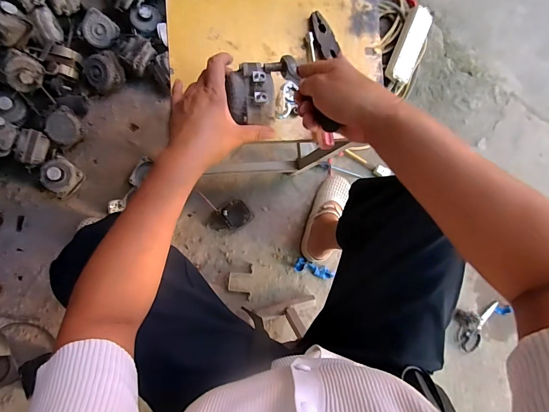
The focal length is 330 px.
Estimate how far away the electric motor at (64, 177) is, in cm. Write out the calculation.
Edges: (43, 163), (76, 190)
True span: about 10.5 cm
Span in the image = sqrt((76 - 43)^2 + (190 - 163)^2) = 43 px
Depth = focal length * true span / span in the image = 330 * 10.5 / 43 = 80.6 cm
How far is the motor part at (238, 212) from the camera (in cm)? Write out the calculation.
Edges: (224, 222), (248, 207)
True span: about 7.9 cm
Span in the image = sqrt((248 - 224)^2 + (222 - 207)^2) = 28 px
Depth = focal length * true span / span in the image = 330 * 7.9 / 28 = 93.1 cm
